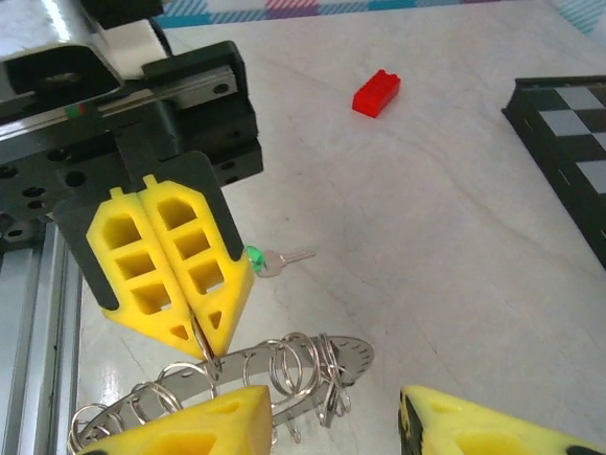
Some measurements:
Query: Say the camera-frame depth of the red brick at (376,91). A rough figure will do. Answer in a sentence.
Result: The camera is separated from the red brick at (376,91) by 19 inches.
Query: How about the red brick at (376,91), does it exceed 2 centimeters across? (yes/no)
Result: Yes
